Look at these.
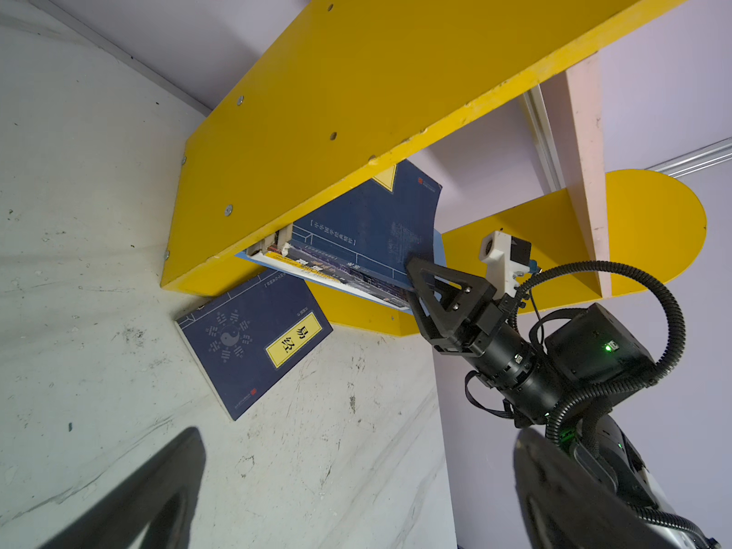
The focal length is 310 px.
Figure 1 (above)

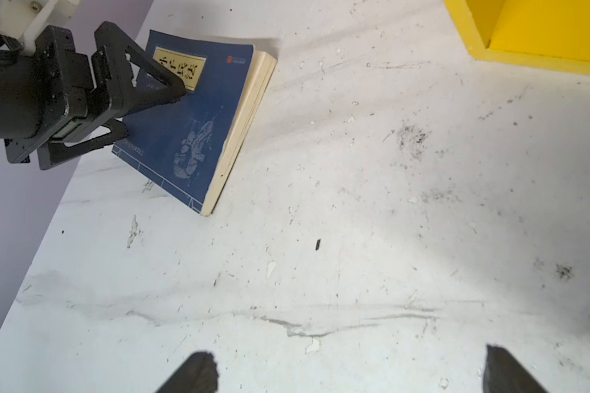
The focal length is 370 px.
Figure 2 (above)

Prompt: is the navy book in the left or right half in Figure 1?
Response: left

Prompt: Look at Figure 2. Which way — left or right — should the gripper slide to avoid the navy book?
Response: right

